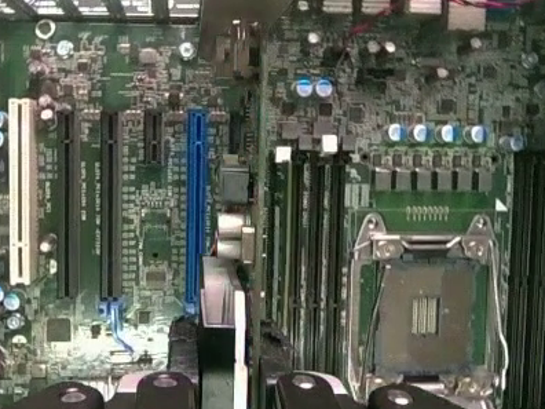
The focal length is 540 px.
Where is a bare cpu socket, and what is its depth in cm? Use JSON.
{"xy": [425, 311], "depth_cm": 27.0}
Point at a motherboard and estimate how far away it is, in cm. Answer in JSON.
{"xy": [143, 234], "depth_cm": 26.3}
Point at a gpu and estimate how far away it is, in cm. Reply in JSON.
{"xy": [219, 317], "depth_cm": 13.4}
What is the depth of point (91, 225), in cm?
26.1
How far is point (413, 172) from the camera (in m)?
0.264
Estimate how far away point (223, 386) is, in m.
0.127
